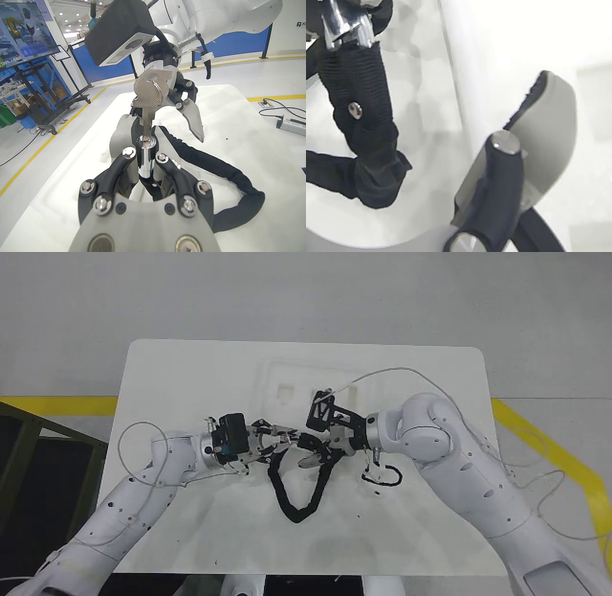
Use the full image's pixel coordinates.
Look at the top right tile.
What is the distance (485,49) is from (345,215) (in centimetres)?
19.1

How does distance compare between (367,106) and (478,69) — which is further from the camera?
(478,69)

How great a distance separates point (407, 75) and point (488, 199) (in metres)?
0.177

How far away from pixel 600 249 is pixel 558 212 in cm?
3.4

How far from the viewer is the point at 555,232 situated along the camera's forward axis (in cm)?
20.3

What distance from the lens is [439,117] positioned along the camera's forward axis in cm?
23.9

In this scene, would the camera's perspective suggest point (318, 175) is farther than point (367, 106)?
Yes

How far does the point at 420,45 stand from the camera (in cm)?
23.5

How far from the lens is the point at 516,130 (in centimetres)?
9.7

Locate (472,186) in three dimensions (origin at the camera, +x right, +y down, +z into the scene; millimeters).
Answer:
(3, 18, 89)

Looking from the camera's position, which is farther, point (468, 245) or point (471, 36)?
point (471, 36)

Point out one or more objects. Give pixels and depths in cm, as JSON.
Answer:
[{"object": "foam tray", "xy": [589, 20], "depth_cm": 19.9}]

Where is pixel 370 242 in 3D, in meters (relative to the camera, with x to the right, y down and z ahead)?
(-0.078, 0.105, 0.244)

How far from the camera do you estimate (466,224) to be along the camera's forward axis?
7.5 cm

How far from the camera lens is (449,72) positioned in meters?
0.236

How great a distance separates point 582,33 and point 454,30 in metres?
0.088

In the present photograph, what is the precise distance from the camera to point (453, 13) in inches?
7.40

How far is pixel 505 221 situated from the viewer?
0.259ft
